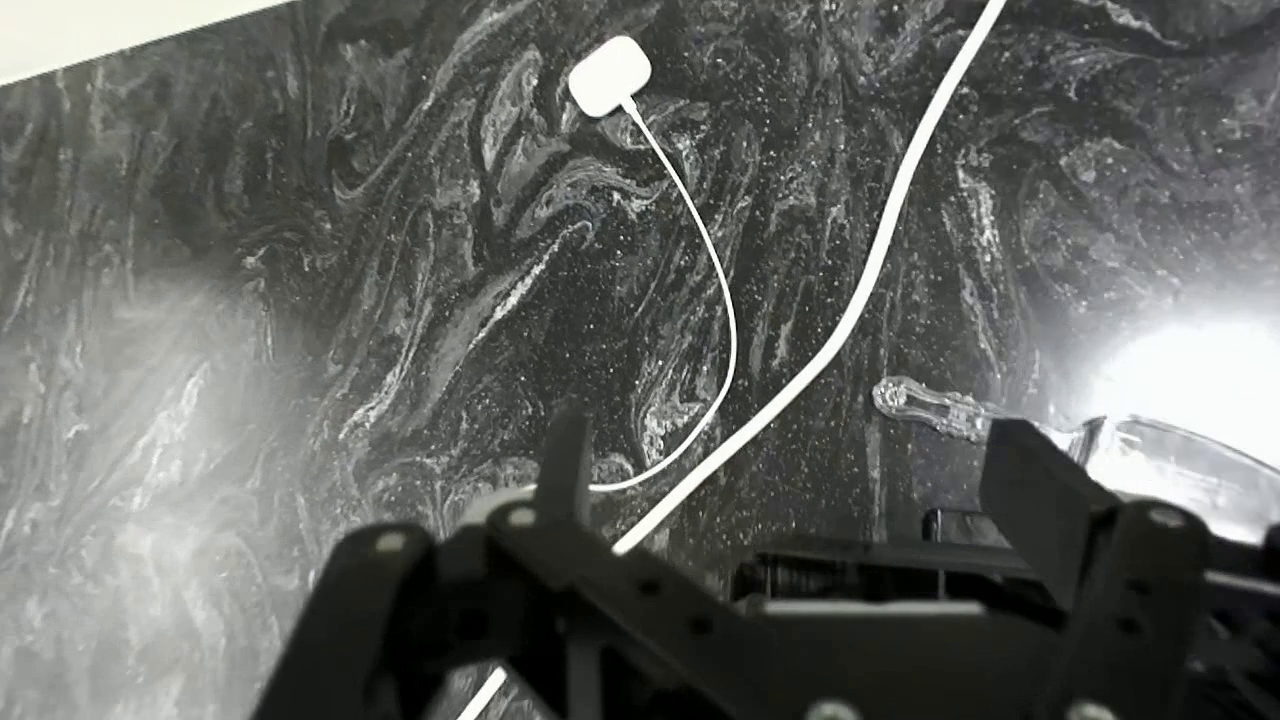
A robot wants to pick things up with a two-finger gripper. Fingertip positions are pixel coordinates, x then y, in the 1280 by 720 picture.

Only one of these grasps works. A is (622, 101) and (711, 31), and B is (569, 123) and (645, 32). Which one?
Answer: B

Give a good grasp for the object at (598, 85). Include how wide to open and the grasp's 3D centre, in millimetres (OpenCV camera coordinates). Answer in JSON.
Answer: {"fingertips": [[573, 119], [659, 51]], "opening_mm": 80, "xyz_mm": [-22, -206, 547]}

